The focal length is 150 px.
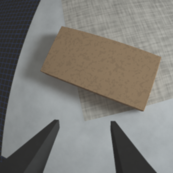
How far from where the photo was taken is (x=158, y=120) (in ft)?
0.729

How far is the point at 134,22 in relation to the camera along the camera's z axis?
256mm

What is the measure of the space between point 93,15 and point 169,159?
293 millimetres

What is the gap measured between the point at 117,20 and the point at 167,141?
228 millimetres

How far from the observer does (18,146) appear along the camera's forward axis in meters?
0.263

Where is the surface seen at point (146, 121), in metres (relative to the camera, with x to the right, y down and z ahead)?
(0.094, 0.055, 0.226)

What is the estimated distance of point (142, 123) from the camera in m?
0.227

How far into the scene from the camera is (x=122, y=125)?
23.3cm

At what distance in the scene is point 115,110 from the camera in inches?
9.39

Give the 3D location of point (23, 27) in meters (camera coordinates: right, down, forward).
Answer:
(-0.606, -0.558, 1.310)

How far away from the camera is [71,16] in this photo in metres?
0.284

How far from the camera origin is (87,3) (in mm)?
283

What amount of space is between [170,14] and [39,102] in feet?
0.981

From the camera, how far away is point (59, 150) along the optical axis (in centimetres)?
24.7

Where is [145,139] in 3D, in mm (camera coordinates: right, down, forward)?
(93, 84, 222)
